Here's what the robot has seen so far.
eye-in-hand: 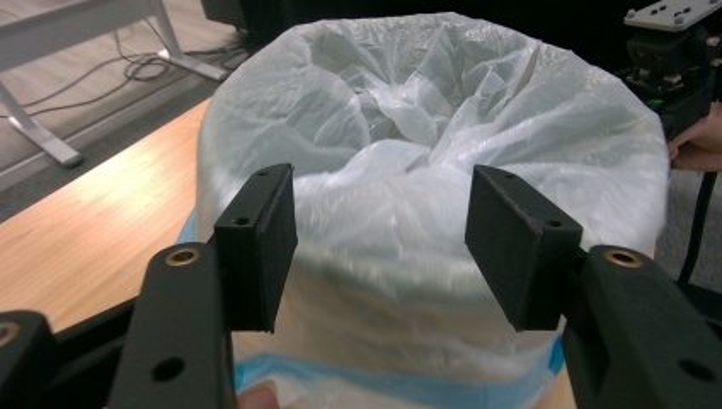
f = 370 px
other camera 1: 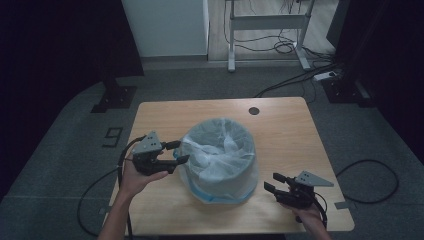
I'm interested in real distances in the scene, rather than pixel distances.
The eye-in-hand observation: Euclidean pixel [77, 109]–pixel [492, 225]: 210cm
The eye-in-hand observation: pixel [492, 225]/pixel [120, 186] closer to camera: Pixel [492, 225]
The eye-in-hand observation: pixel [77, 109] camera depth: 167cm
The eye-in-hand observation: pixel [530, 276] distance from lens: 8cm
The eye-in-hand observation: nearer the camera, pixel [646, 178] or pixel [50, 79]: Pixel [646, 178]
